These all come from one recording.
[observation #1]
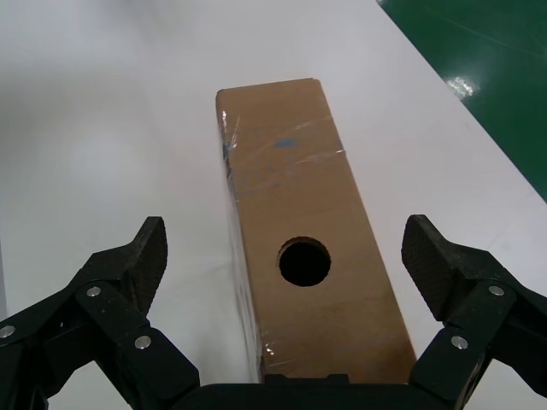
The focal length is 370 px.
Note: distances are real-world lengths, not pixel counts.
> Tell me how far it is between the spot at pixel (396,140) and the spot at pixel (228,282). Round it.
About 26 cm
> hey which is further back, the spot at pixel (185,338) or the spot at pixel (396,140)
The spot at pixel (396,140)
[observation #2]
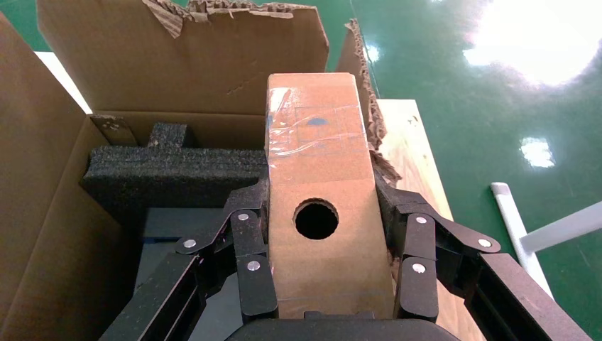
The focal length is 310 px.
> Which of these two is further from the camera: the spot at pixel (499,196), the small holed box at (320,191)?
The spot at pixel (499,196)
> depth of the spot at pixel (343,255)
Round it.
About 13 cm
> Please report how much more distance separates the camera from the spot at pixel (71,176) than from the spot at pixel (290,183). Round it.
About 20 cm
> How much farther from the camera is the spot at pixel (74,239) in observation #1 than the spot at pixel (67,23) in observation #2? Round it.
10 cm
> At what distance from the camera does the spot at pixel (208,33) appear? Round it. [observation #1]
About 53 cm
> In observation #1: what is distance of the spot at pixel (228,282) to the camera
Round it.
About 37 cm
